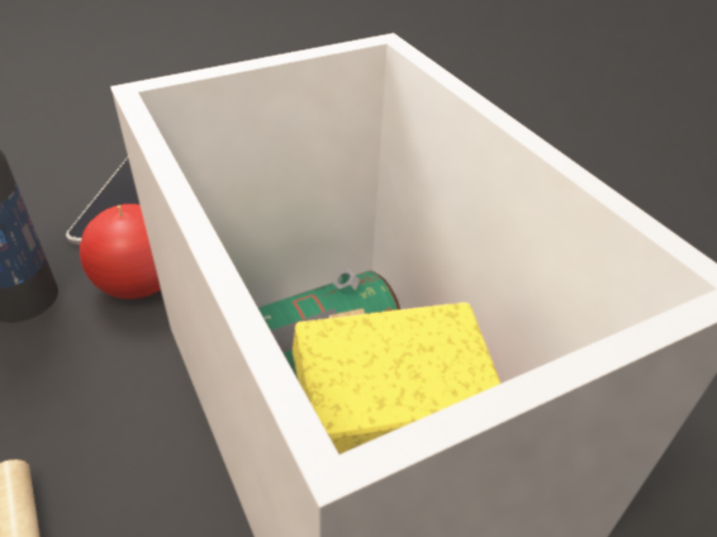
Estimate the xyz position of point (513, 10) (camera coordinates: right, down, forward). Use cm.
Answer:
(27.1, -45.1, 110.1)

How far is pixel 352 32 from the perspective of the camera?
1012 millimetres

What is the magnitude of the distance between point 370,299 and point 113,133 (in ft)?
1.525

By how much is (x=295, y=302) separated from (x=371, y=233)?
0.122 metres

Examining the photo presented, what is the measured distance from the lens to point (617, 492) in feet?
1.123

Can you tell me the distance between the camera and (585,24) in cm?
106.2

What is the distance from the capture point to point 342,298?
1.522 ft

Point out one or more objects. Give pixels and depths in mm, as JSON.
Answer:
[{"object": "sponge", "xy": [389, 369], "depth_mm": 343}]

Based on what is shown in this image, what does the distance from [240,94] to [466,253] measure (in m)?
0.185

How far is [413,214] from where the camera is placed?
47.9 centimetres

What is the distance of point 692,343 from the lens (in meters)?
0.250

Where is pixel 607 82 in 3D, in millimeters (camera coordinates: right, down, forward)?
(354, -264, 900)

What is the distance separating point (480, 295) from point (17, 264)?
1.192 feet

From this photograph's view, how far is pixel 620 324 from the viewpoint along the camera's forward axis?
0.318 meters

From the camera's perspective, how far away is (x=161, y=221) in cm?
34.5
